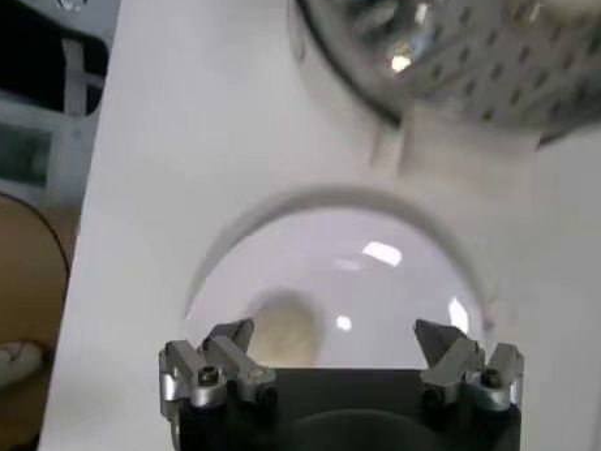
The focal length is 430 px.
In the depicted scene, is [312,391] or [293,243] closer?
[312,391]

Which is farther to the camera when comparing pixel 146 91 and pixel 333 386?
pixel 146 91

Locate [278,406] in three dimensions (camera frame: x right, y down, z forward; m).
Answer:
(-0.007, 0.061, 0.145)

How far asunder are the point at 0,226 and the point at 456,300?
107.1 centimetres

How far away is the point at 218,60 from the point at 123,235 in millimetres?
204

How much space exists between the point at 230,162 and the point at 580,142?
1.280 feet

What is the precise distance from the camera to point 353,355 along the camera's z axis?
455 millimetres

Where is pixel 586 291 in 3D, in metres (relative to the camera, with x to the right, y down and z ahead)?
(0.326, 0.075, 0.473)

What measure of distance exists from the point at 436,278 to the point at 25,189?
868 millimetres

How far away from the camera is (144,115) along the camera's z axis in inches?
17.32

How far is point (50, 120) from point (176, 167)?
2.032ft

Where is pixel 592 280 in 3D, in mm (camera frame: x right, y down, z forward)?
(334, 63, 473)

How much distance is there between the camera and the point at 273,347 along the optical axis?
446 mm

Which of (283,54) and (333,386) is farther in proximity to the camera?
(283,54)

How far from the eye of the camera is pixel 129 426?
0.449m

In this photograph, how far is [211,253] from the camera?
44.7cm

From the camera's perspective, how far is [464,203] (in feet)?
1.515

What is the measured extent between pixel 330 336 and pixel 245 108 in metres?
0.255

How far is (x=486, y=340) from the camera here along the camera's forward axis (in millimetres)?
466

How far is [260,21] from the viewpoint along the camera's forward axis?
0.443 m

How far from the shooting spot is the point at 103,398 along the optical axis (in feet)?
1.466
